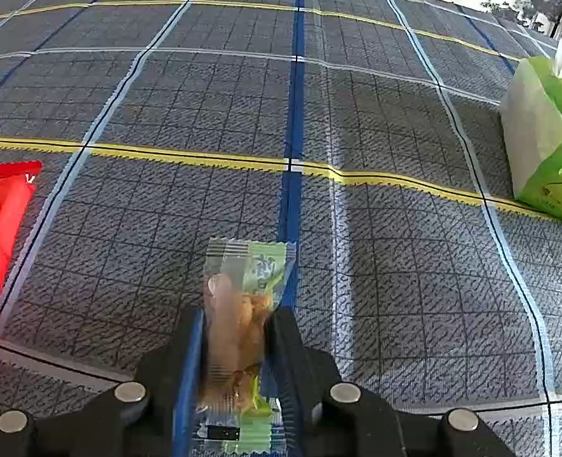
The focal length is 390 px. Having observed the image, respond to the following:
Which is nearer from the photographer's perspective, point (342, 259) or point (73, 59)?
point (342, 259)

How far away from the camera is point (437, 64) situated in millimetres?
276

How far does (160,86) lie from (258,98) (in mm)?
61

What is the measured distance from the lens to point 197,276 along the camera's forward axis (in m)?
0.139

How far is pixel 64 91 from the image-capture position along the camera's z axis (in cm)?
20.7

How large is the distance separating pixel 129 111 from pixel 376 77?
0.161 m

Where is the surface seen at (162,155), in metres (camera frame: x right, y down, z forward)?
(-0.056, -0.035, 0.178)

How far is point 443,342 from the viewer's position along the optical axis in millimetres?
130

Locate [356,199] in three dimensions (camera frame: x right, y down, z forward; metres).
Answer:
(0.034, -0.012, 0.171)

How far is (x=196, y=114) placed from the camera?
0.199 m

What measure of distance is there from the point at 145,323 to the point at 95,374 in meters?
0.025

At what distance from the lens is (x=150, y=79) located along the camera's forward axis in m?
0.220

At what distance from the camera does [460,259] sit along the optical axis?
15.6cm

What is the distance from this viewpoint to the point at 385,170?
18.6cm

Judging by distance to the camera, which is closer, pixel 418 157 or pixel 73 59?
pixel 418 157

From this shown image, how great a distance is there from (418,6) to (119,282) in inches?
16.80

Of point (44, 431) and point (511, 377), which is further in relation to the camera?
point (511, 377)

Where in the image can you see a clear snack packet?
(242, 316)
